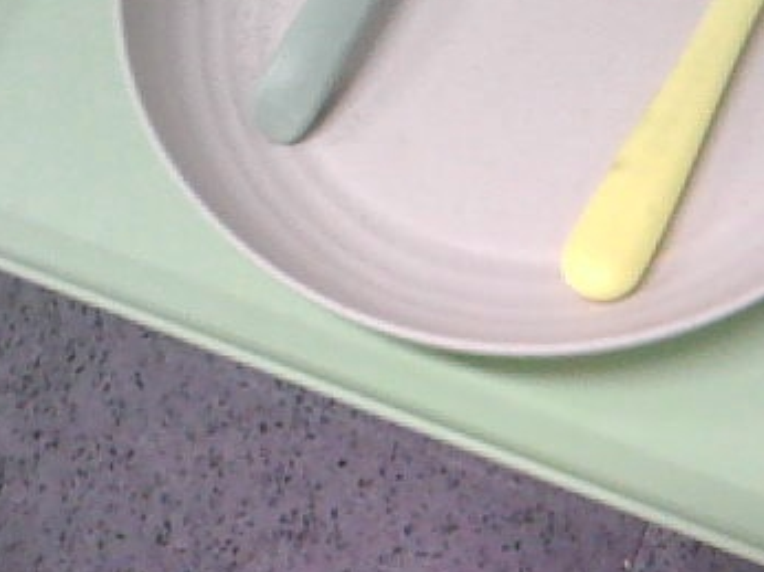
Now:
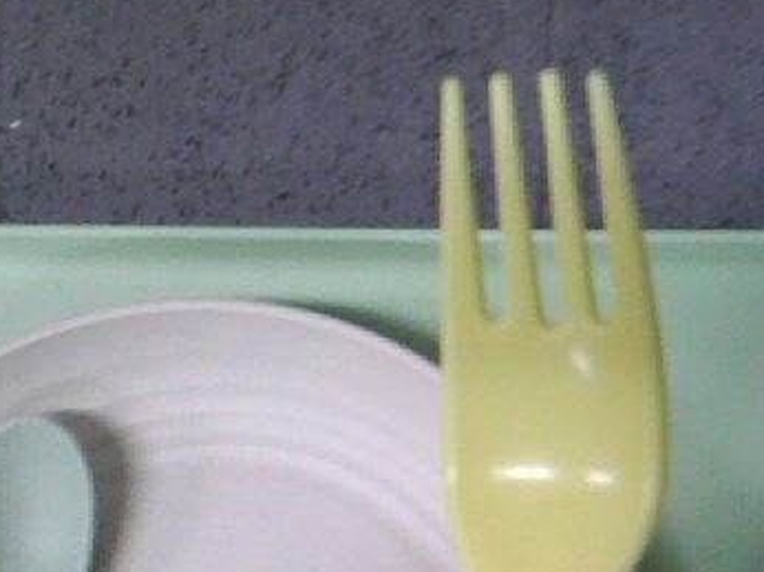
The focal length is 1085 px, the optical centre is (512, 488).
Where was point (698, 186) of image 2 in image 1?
out of view
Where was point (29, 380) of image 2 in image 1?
out of view
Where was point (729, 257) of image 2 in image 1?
out of view
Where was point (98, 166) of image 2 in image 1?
out of view
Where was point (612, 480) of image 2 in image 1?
out of view
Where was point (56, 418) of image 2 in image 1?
out of view
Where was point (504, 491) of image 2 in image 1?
out of view
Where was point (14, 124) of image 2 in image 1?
out of view
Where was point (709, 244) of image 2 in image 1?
out of view
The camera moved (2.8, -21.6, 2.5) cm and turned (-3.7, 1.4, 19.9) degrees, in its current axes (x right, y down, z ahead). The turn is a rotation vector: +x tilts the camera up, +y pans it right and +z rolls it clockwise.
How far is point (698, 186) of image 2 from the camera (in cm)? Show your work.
Same point in image 1: out of view, so can't triangulate
Estimated depth ≈ 28.9 cm
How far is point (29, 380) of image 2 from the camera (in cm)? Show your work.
Same point in image 1: out of view, so can't triangulate
Estimated depth ≈ 29.5 cm
